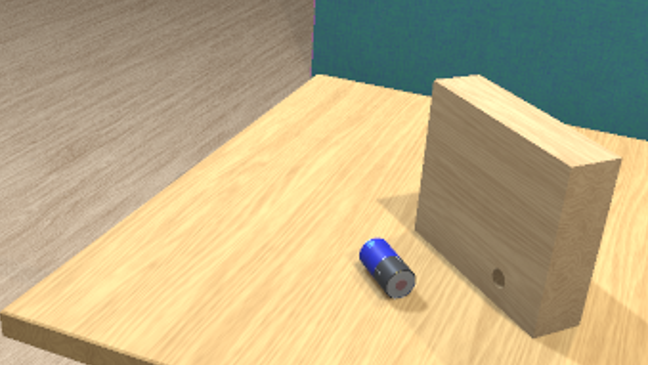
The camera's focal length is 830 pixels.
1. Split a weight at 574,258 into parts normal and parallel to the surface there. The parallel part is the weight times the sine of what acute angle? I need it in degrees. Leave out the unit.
90
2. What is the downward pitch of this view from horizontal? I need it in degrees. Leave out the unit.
27
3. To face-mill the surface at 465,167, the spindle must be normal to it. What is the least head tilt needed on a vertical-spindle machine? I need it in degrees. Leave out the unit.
90
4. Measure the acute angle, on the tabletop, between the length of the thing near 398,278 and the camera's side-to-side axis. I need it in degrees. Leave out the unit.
68
